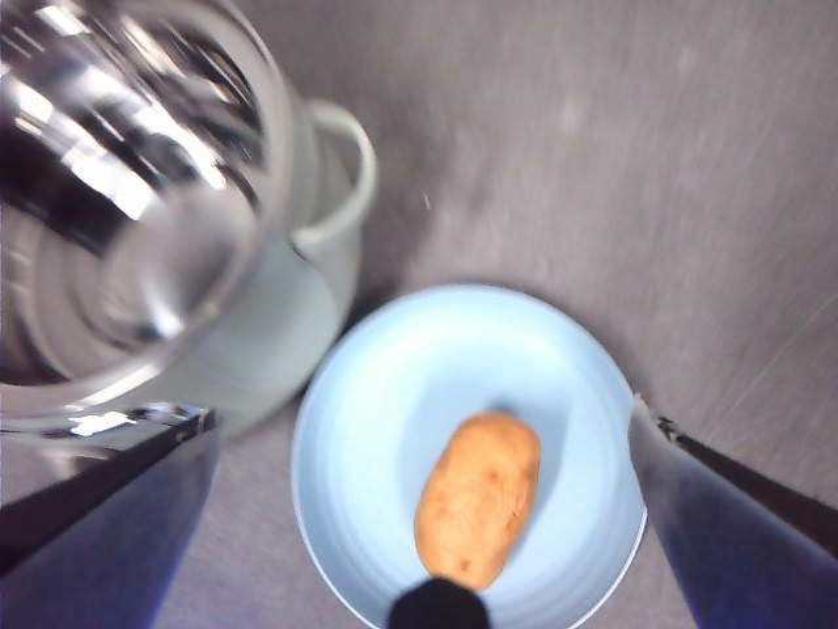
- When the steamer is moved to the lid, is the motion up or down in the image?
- Up.
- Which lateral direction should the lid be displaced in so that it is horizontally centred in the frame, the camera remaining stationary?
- Right.
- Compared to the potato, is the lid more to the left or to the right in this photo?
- Left.
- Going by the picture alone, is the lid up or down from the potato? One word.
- Up.
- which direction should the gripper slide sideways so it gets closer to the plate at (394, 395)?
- Left.
